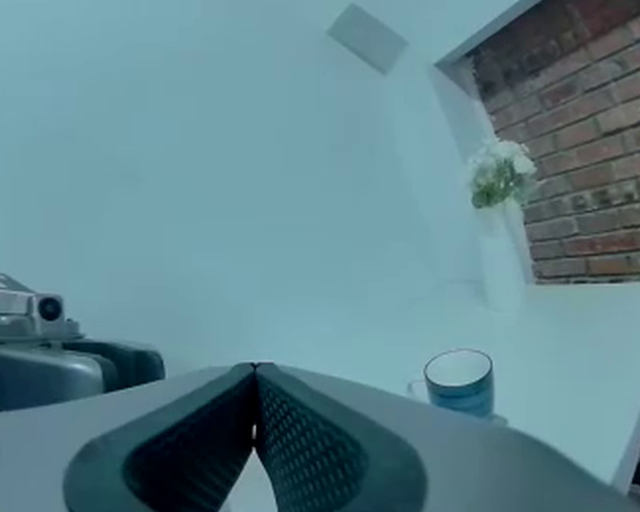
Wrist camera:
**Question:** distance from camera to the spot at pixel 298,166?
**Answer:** 696 millimeters.

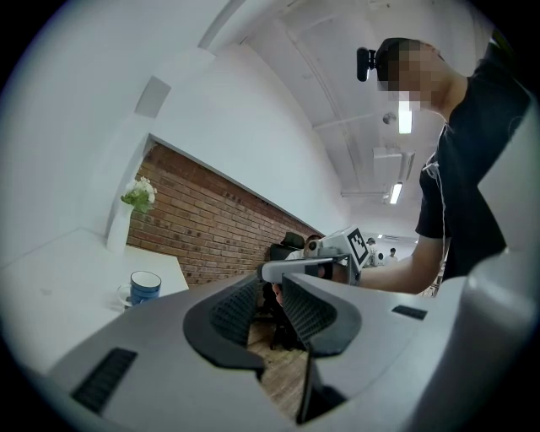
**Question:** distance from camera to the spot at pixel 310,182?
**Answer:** 1817 millimeters.

